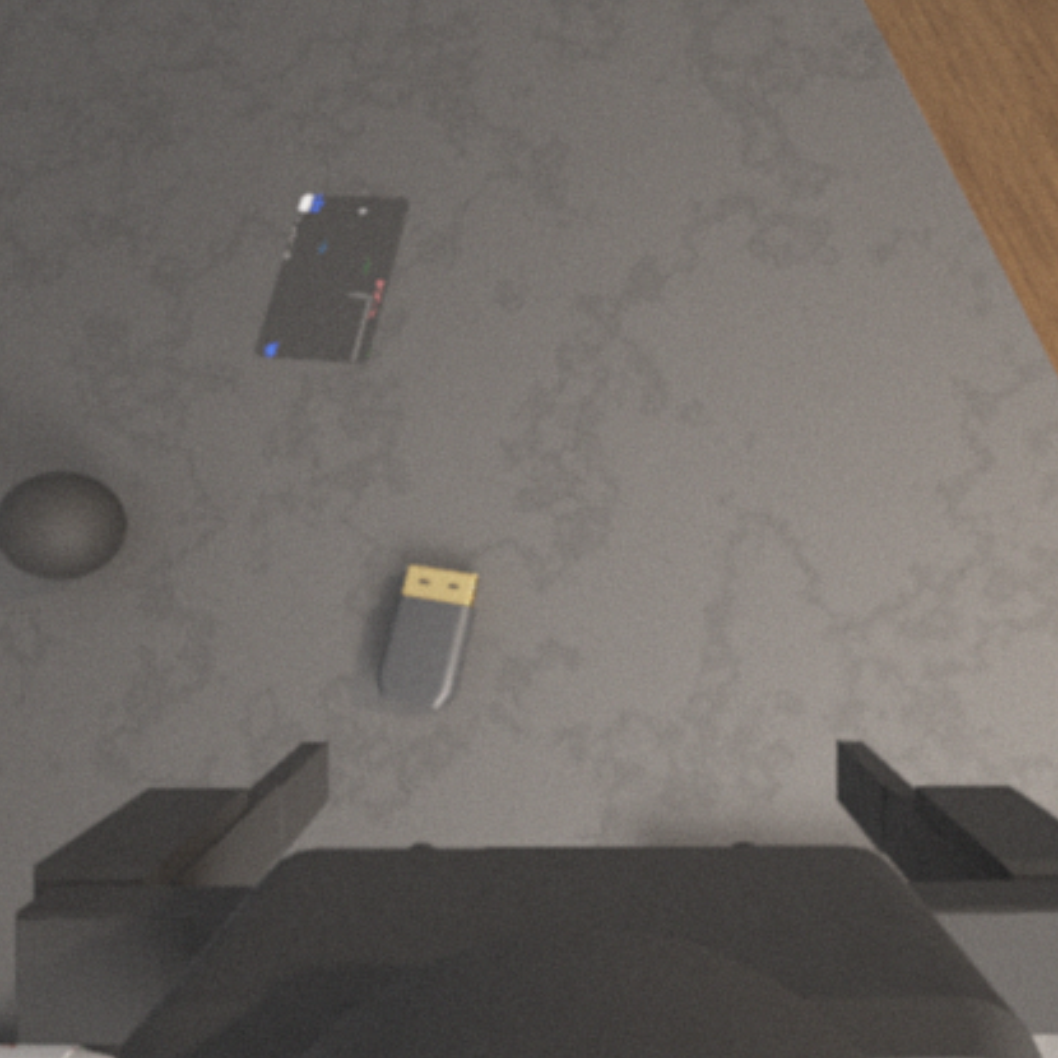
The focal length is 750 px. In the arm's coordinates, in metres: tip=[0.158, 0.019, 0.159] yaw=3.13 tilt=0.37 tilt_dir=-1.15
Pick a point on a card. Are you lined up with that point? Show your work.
Card: pixel (332, 279)
Spot straight below the gripper: (642, 759)
Offset right in the picture ≈ -0.137 m
Offset up in the picture ≈ 0.205 m
Picture right, in the arm's axes = (cos(yaw), sin(yaw)) = (cos(3.13), sin(3.13)) = (-1.000, 0.012)
Picture up, in the arm's axes = (-sin(yaw), cos(yaw)) = (-0.012, -1.000)
Move = offset right × picture right + offset up × picture up = -0.137 × (-1.000, 0.012) + 0.205 × (-0.012, -1.000) = (0.135, -0.207) m
Goal = tip + move = (0.158, 0.019) + (0.135, -0.207) = (0.293, -0.188) m
Distance to move = √(0.135² + (-0.207)²) = 0.247 m
Lined up (within 0.02 m)? 0.247 ≥ 0.02, so no
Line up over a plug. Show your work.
Plug: pixel (429, 638)
Spot straight below the gripper: (642, 759)
Offset right in the picture ≈ -0.075 m
Offset up in the picture ≈ 0.041 m
Picture right, in the arm's axes = (cos(yaw), sin(yaw)) = (cos(3.13), sin(3.13)) = (-1.000, 0.012)
Picture up, in the arm's axes = (-sin(yaw), cos(yaw)) = (-0.012, -1.000)
Move = offset right × picture right + offset up × picture up = -0.075 × (-1.000, 0.012) + 0.041 × (-0.012, -1.000) = (0.075, -0.042) m
Goal = tip + move = (0.158, 0.019) + (0.075, -0.042) = (0.233, -0.023) m
Distance to move = √(0.075² + (-0.042)²) = 0.086 m
Lined up before the move (within 0.02 m)? 0.086 ≥ 0.02, so no
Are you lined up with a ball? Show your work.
Ball: pixel (59, 526)
Spot straight below the gripper: (642, 759)
Offset right in the picture ≈ -0.210 m
Offset up in the picture ≈ 0.081 m
Picture right, in the arm's axes = (cos(yaw), sin(yaw)) = (cos(3.13), sin(3.13)) = (-1.000, 0.012)
Picture up, in the arm's axes = (-sin(yaw), cos(yaw)) = (-0.012, -1.000)
Move = offset right × picture right + offset up × picture up = -0.210 × (-1.000, 0.012) + 0.081 × (-0.012, -1.000) = (0.209, -0.084) m
Goal = tip + move = (0.158, 0.019) + (0.209, -0.084) = (0.367, -0.065) m
Distance to move = √(0.209² + (-0.084)²) = 0.225 m
Lined up (within 0.02 m)? 0.225 ≥ 0.02, so no
